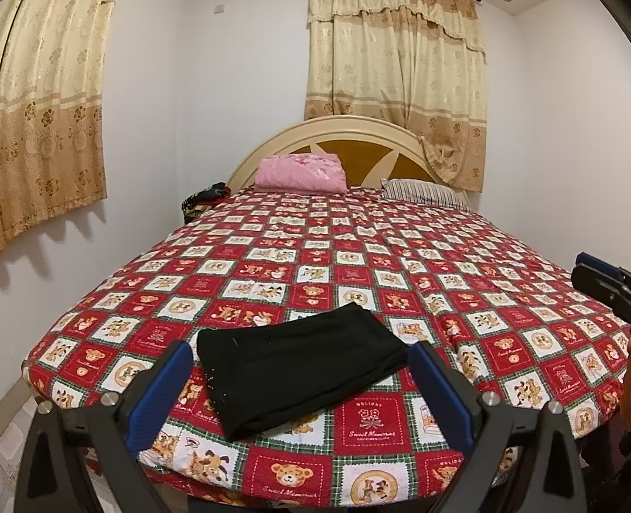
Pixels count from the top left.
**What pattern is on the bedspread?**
Patchwork squares with teddy bears

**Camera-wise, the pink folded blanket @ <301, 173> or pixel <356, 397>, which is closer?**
Pixel <356, 397> is closer to the camera.

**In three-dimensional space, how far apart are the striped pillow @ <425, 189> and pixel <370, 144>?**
About 523 millimeters apart.

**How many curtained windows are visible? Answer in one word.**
Two

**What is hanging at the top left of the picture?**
It is a beige and tan patterned curtain.

